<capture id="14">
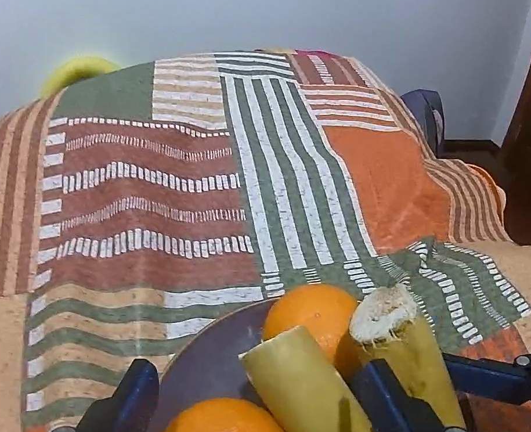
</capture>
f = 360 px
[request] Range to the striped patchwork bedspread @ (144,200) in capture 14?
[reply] approximately 282 mm
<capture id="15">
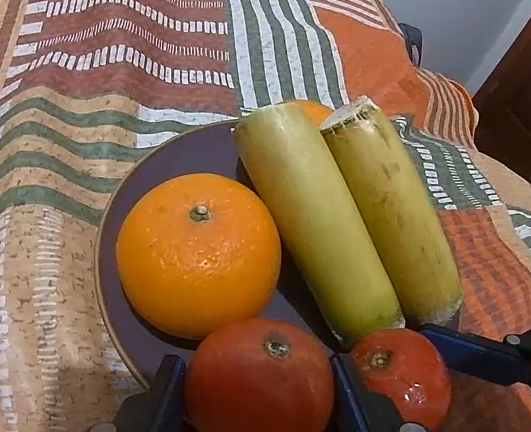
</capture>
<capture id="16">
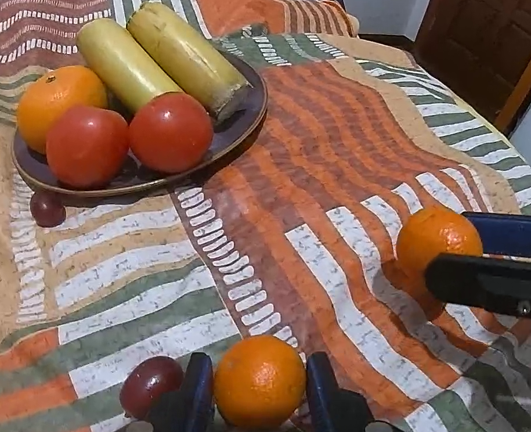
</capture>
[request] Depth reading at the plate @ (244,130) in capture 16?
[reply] approximately 222 mm
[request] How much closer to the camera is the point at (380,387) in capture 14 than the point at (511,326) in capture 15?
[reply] 92 mm
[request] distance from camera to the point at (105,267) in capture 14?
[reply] approximately 245 mm
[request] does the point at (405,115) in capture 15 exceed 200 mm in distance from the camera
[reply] yep
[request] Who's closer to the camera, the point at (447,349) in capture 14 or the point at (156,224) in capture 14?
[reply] the point at (447,349) in capture 14
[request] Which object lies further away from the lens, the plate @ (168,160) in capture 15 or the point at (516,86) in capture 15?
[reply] the point at (516,86) in capture 15
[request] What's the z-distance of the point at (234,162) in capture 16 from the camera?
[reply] approximately 215 mm
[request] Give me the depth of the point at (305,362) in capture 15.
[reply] approximately 98 mm
